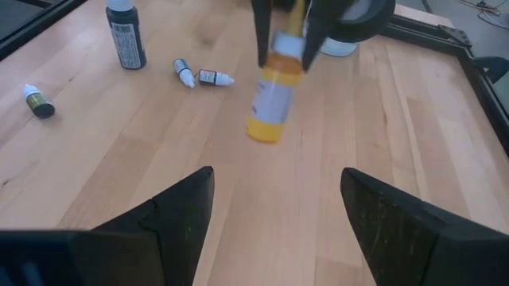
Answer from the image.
Q: From the wrist cam's point of view, where is the bottle near (126,50) relative to the gripper's aim, horizontally and vertically? In inches, please. Return JSON. Count right and down as positive.
A: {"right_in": -7.0, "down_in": -2.0}
Q: how far forward must the claw go to be level with the bottle near (126,50)
In inches, please. Return JSON.
A: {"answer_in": 10.1}
